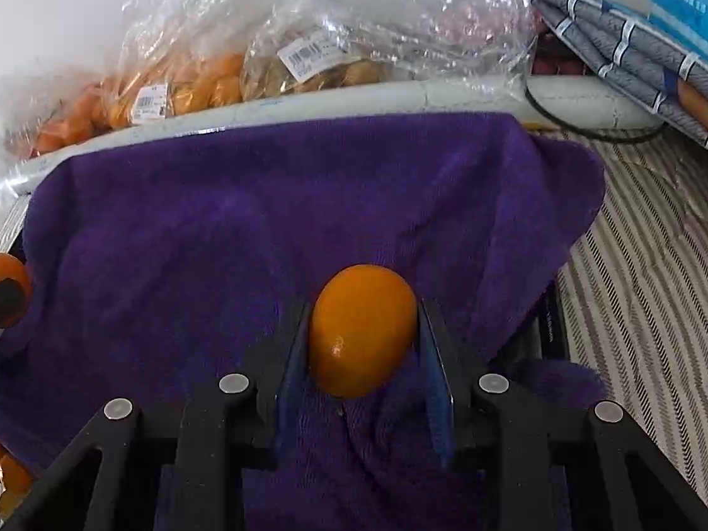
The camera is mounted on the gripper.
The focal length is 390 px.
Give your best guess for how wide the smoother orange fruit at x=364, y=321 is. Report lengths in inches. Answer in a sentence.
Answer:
The width across the smoother orange fruit at x=364, y=321 works out to 1.1 inches.
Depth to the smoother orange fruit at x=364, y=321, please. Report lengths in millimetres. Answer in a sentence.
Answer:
Relative to the camera, the smoother orange fruit at x=364, y=321 sits at a depth of 100 millimetres.
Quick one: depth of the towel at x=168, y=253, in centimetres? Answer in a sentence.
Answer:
The z-distance from the camera to the towel at x=168, y=253 is 20.0 centimetres.
